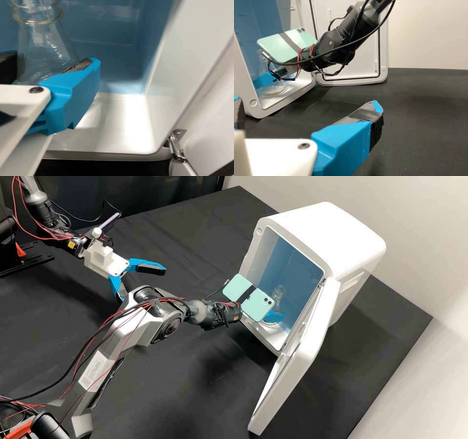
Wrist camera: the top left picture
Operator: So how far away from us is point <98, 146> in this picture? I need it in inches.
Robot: Approx. 6.8 in.
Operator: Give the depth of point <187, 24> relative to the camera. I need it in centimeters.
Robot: Approx. 11.8 cm.
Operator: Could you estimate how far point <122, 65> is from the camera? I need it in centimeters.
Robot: Approx. 26.6 cm.
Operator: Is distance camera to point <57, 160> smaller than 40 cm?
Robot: Yes.
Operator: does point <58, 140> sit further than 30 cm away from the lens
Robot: No.
